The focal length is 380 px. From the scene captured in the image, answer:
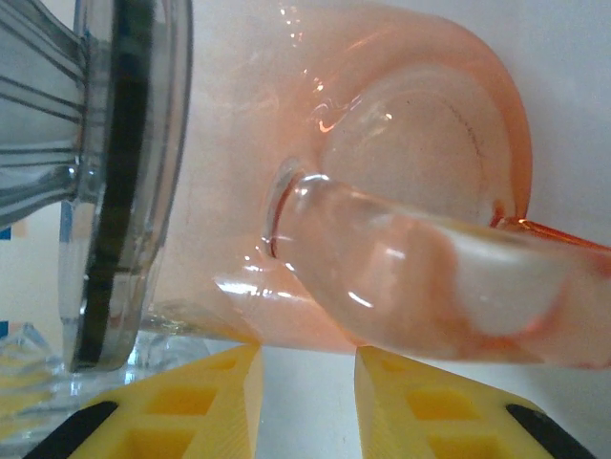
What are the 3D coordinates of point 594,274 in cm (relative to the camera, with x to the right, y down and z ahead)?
(6.2, 1.0, 7.9)

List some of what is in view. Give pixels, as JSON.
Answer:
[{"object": "dripper", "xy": [115, 183]}, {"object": "server", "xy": [382, 125]}]

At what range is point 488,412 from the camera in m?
0.06

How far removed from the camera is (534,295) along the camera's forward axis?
0.284 feet

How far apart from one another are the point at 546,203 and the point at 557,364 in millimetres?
37

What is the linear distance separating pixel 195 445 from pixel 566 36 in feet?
0.37

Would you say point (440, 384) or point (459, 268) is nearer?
point (440, 384)

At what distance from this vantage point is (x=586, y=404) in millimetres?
81

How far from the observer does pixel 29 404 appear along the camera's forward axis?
17.9 cm

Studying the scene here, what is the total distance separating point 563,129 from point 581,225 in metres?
0.02

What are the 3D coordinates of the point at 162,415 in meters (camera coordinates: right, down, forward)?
(-0.023, 0.030, 0.060)

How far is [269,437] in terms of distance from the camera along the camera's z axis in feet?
0.61

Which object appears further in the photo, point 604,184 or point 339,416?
point 339,416

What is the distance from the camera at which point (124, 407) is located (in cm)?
6.2

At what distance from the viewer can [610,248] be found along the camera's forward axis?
7.8 cm

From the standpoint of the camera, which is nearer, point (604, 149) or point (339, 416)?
point (604, 149)

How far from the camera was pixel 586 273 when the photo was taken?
0.08 meters

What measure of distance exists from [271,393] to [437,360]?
0.345 feet
